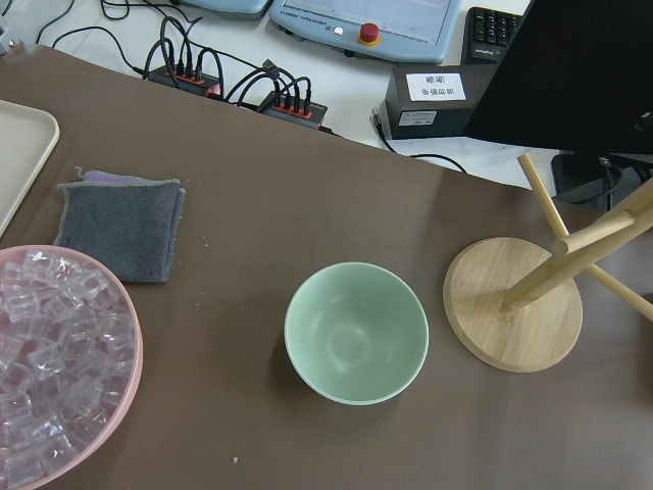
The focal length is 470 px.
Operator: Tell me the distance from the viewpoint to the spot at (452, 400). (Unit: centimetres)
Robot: Roughly 47 centimetres from the viewpoint.
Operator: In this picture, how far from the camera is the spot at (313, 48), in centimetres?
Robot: It's roughly 79 centimetres from the lens.
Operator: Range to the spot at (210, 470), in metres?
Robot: 0.44 metres or so.
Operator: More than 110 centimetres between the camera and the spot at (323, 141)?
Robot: no
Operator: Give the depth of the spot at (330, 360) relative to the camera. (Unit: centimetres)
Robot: Around 47 centimetres.
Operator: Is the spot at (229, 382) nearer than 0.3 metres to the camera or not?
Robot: no
